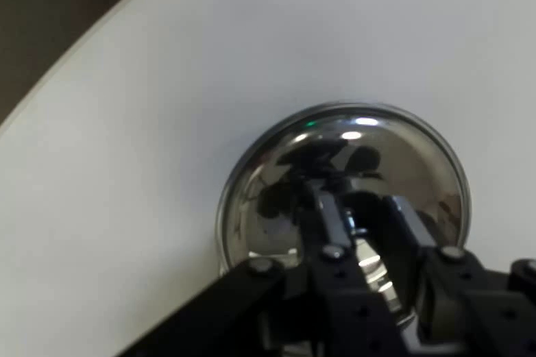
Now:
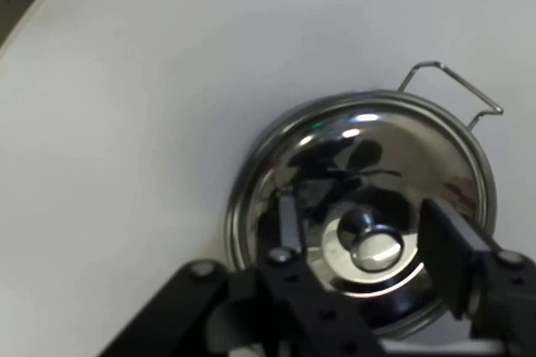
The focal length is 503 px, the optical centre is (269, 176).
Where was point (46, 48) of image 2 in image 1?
[75, 89]
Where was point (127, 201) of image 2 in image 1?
[134, 225]
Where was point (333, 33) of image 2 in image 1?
[324, 94]
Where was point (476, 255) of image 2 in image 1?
on the gripper
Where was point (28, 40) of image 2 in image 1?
[60, 81]
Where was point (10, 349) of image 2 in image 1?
[14, 349]
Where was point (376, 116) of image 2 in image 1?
moved
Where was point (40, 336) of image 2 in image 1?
[43, 339]
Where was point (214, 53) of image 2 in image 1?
[222, 103]
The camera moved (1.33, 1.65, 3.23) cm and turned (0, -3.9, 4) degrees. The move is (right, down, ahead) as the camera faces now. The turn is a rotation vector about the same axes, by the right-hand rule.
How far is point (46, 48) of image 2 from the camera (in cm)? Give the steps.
Match in image 1: (75, 89)
Lens distortion: small
Corrected for the turn = (75, 89) rotated by (0, 3.9, -4) degrees = (108, 103)
Shift in x = 108 - 46 = 62 px
Pixels from centre = 108 - 269 = -161 px
Depth = (focal length * move right - pixels from centre * move ahead) / shift = (503 * 1.33 - (-161) * 3.23) / 62 = (668.99 - (-520.03)) / 62 = 1189.02 / 62 = 19.2 cm
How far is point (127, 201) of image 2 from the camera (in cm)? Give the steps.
Match in image 1: (134, 225)
Lens distortion: small
Corrected for the turn = (134, 225) rotated by (0, 3.9, -4) degrees = (174, 232)
Shift in x = 174 - 127 = 47 px
Pixels from centre = 174 - 269 = -95 px
Depth = (focal length * move right - pixels from centre * move ahead) / shift = (503 * 1.33 - (-95) * 3.23) / 47 = (668.99 - (-306.85)) / 47 = 975.84 / 47 = 20.8 cm
